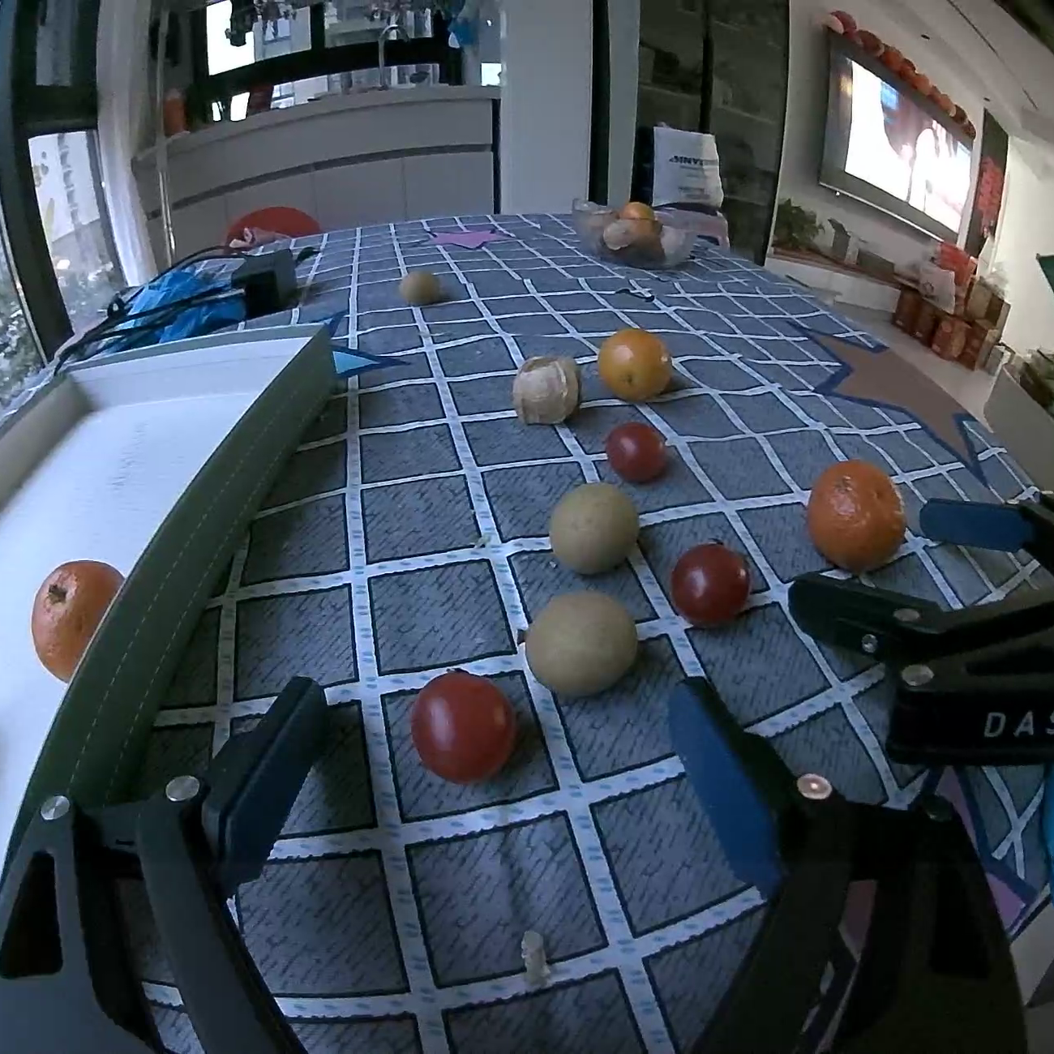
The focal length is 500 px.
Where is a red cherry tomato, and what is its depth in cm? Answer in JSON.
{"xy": [460, 722], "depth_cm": 9.8}
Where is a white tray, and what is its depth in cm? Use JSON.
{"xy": [141, 463], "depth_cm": 18.9}
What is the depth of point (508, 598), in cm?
14.2
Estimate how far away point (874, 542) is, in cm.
13.0
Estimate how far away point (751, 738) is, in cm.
8.1
